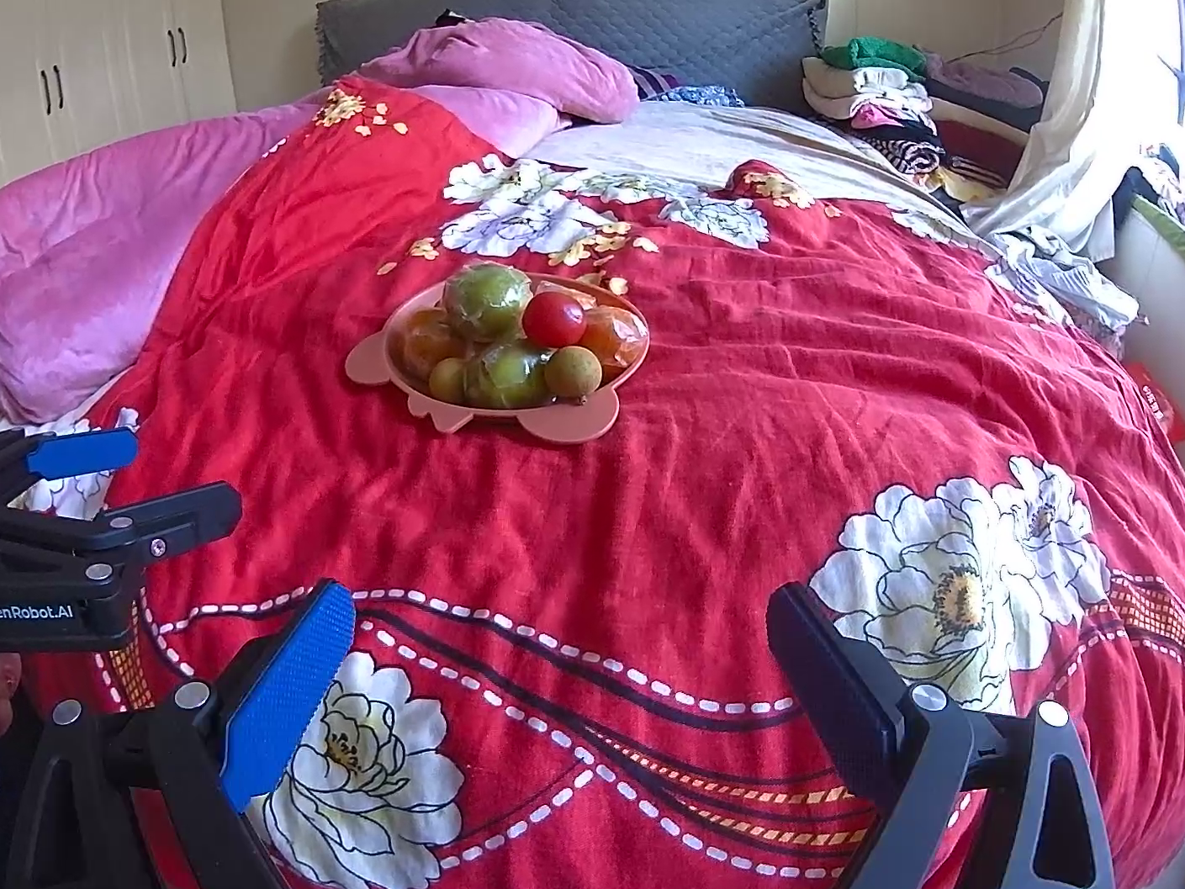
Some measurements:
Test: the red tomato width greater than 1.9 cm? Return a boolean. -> True
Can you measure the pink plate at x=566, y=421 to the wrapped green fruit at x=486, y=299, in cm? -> The distance is about 7.4 cm.
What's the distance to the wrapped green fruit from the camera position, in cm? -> 24.7 cm or so.
